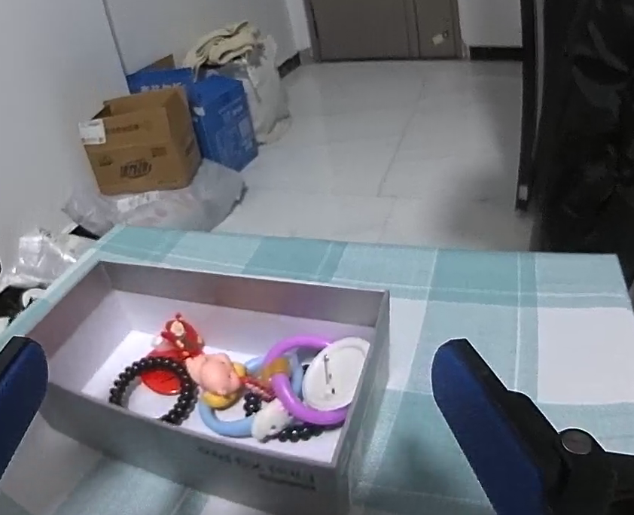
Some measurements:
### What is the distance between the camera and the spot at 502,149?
Depth: 1.34m.

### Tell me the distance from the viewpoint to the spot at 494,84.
Somewhere near 1.84m.

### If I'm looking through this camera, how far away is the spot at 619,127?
Roughly 0.34m.

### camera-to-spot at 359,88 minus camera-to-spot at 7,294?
1.04m more distance.

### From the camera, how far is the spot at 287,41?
Looks like 2.30m.

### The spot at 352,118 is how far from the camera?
The spot at 352,118 sits about 1.70m away.

